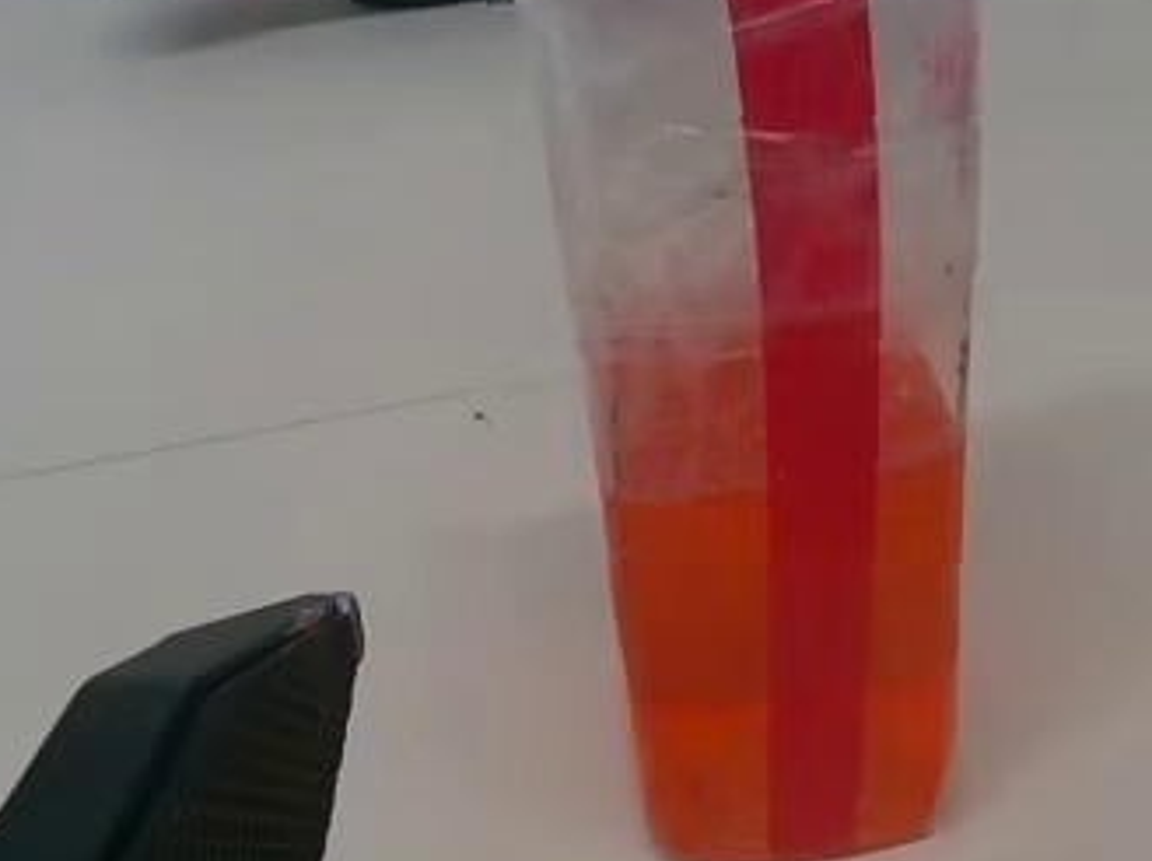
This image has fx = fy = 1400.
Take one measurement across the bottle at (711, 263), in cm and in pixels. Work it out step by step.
Real span ~ 4.3 cm
Edges: (567, 270), (973, 252)
Apparent span = sqrt((973 - 567)**2 + (270 - 252)**2) = 406 px
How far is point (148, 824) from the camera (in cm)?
6.7
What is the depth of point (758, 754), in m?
0.175
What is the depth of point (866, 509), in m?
0.160
